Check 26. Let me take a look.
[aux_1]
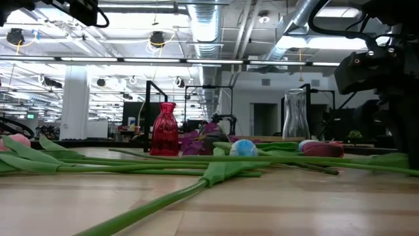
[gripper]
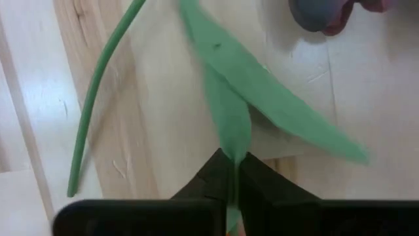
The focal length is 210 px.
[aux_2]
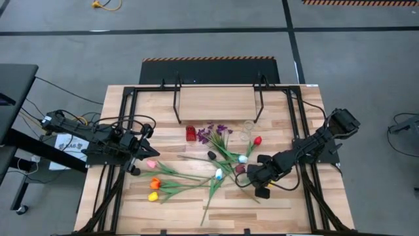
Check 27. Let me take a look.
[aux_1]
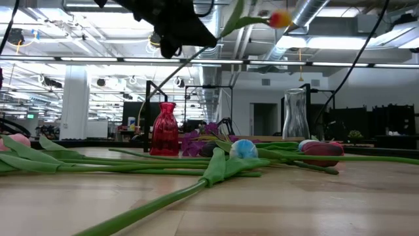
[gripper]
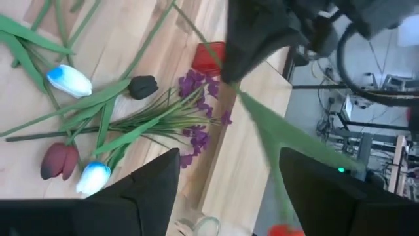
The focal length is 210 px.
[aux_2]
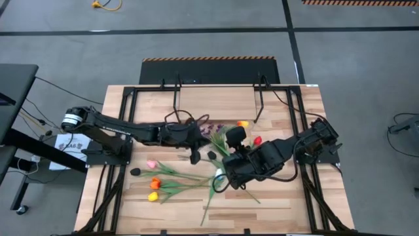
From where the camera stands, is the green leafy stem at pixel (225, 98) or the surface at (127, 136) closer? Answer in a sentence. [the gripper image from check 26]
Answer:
Of the two, the green leafy stem at pixel (225, 98) and the surface at (127, 136), the one nearest the camera is the green leafy stem at pixel (225, 98).
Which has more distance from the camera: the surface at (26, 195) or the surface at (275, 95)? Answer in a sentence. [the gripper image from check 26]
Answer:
Of the surface at (275, 95) and the surface at (26, 195), the more distant from the viewpoint is the surface at (26, 195).
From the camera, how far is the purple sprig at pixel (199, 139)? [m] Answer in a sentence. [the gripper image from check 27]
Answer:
In camera coordinates, the purple sprig at pixel (199, 139) has a depth of 0.411 m.
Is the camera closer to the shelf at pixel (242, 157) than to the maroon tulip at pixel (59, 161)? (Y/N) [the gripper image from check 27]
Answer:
N.
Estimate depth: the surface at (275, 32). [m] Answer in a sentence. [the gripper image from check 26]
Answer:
The surface at (275, 32) appears at a camera distance of 0.100 m.
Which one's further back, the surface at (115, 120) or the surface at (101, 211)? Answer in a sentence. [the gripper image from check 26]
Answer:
From the camera's viewpoint, the farther of the surface at (115, 120) and the surface at (101, 211) is the surface at (115, 120).
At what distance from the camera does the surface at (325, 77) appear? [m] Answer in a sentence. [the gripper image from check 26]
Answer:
From where the picture was taken, the surface at (325, 77) is about 0.100 m away.
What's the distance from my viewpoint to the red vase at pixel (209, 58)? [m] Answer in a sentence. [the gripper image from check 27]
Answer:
The camera depth at the red vase at pixel (209, 58) is 0.379 m.
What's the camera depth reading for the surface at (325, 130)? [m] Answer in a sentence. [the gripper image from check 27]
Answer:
From where the picture was taken, the surface at (325, 130) is about 2.956 m away.
